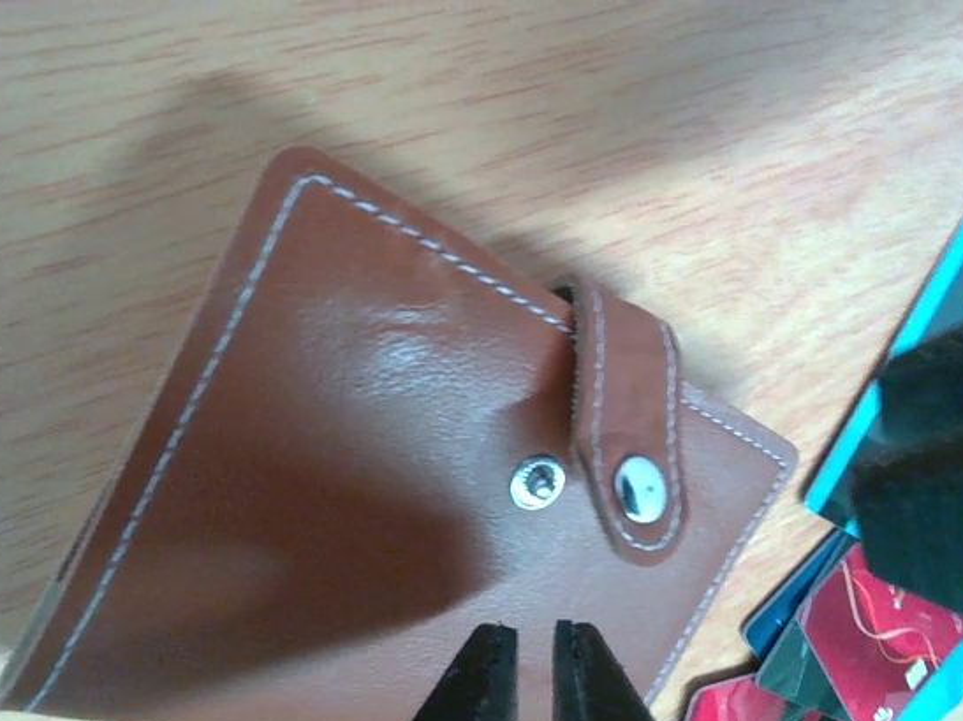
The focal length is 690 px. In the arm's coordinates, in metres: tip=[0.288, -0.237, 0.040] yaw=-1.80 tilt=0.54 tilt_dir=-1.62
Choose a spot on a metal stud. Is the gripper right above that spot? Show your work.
Metal stud: at (639, 482)
Going straight down, the gripper lands at: (487, 603)
Gap right in the image ≈ 0.018 m
Gap up in the image ≈ 0.023 m
Image right, in the arm's axes = (cos(yaw), sin(yaw)) = (cos(-1.80), sin(-1.80)) = (-0.227, -0.974)
Image up, in the arm's axes = (-sin(yaw), cos(yaw)) = (0.974, -0.227)
Move = gap right × image right + gap up × image up = 0.018 × (-0.227, -0.974) + 0.023 × (0.974, -0.227) = (0.018, -0.023) m
Target = tip + move = (0.288, -0.237) + (0.018, -0.023) = (0.306, -0.260) m
Length of the move = √(0.018² + (-0.023)²) = 0.029 m
Lined up (within 0.02 m)? 0.029 ≥ 0.02, so no
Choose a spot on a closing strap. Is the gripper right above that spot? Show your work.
Closing strap: at (629, 385)
Going straight down, the gripper lands at: (487, 603)
Gap right in the image ≈ 0.021 m
Gap up in the image ≈ 0.035 m
Image right, in the arm's axes = (cos(yaw), sin(yaw)) = (cos(-1.80), sin(-1.80)) = (-0.227, -0.974)
Image up, in the arm's axes = (-sin(yaw), cos(yaw)) = (0.974, -0.227)
Move = gap right × image right + gap up × image up = 0.021 × (-0.227, -0.974) + 0.035 × (0.974, -0.227) = (0.029, -0.028) m
Target = tip + move = (0.288, -0.237) + (0.029, -0.028) = (0.317, -0.265) m
Length of the move = √(0.029² + (-0.028)²) = 0.040 m
Lined up (within 0.02 m)? 0.040 ≥ 0.02, so no
